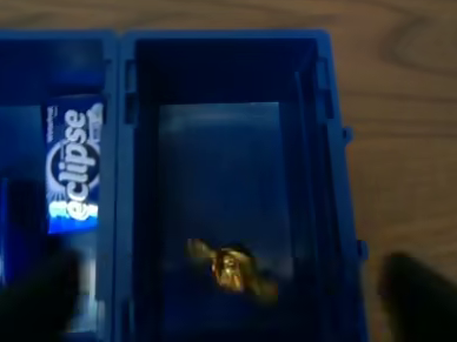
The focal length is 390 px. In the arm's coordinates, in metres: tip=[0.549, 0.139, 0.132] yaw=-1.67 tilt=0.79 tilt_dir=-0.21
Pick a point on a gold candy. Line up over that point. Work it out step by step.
Gold candy: at (233, 268)
Where the gripper would land: (215, 249)
Gap right in the picture ≈ 0.011 m
Gap up in the picture ≈ -0.011 m
Picture right, in the arm's axes = (cos(yaw), sin(yaw)) = (cos(-1.67), sin(-1.67)) = (-0.099, -0.995)
Picture up, in the arm's axes = (-sin(yaw), cos(yaw)) = (0.995, -0.099)
Move = gap right * picture right + gap up * picture up = 0.011 * (-0.099, -0.995) + (-0.011) * (0.995, -0.099) = (-0.012, -0.010) m
New position = tip + move = (0.549, 0.139) + (-0.012, -0.010) = (0.537, 0.129) m
Distance to move = sqrt((-0.012)^2 + (-0.010)^2) = 0.016 m
Lined up before the move (within 0.02 m)? 0.016 < 0.02, so yes
